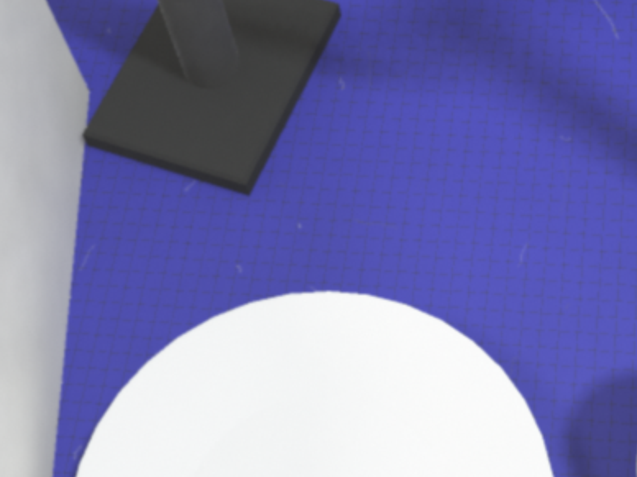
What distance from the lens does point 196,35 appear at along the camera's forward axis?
0.73 metres

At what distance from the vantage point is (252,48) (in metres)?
0.78

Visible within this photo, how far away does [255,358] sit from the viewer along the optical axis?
0.69 m

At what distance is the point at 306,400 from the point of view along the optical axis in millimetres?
689

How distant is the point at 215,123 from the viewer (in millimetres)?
759

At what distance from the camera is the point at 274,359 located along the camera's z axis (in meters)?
0.69

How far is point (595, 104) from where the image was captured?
75.2cm

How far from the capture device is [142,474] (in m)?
0.67
